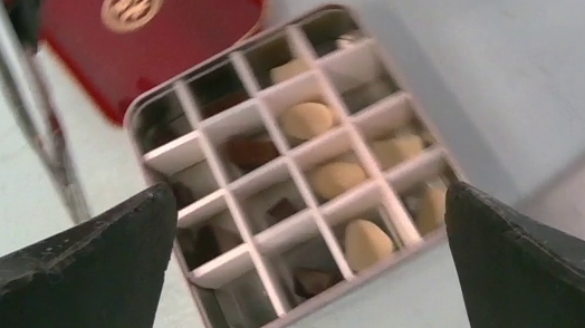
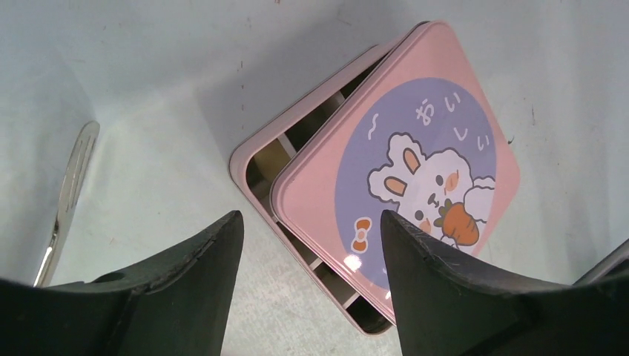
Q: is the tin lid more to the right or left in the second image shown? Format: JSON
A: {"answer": "right"}
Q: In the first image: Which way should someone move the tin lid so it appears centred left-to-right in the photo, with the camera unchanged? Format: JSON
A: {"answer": "right"}
